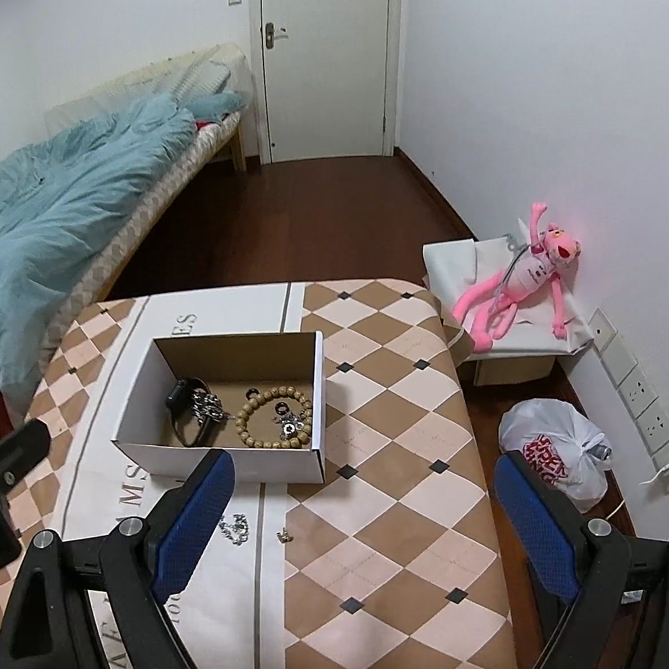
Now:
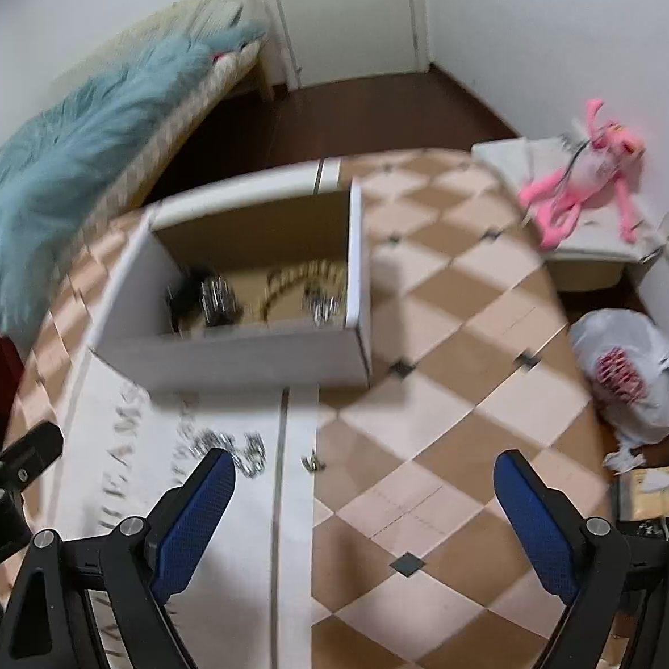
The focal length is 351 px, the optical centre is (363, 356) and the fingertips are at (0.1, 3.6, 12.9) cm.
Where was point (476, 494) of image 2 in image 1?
[397, 560]
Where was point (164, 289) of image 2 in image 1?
[165, 393]
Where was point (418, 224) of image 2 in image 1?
[366, 351]
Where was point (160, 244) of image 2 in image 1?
[159, 352]
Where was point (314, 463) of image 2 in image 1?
[284, 536]
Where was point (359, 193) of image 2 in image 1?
[323, 342]
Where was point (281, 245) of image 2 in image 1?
[259, 367]
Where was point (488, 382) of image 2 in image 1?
[409, 482]
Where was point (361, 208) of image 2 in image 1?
[323, 348]
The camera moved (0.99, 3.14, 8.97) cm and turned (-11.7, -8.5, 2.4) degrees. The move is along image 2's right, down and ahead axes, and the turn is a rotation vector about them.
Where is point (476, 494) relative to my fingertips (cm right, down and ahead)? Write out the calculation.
Same point in image 1: (397, 560)
Lens distortion: too large to triangulate
Estimated depth ≈ 17.9 cm
Right of the camera ≈ 6.3 cm
Down from the camera ≈ 7.7 cm
Offset = (right, down, depth) - fingertips = (6.3, 7.7, 17.9) - (0.1, 3.6, 12.9) = (6.2, 4.1, 5.0) cm
Would closing now pinch that exact spot? no
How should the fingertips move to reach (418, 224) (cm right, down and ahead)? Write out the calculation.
Same point in image 1: (366, 351)
Lens distortion: too large to triangulate
Estimated depth ≈ 28.9 cm
Right of the camera ≈ 4.8 cm
Down from the camera ≈ -11.5 cm
Offset = (right, down, depth) - fingertips = (4.8, -11.5, 28.9) - (0.1, 3.6, 12.9) = (4.7, -15.1, 16.0) cm
Would closing now pinch that exact spot? no
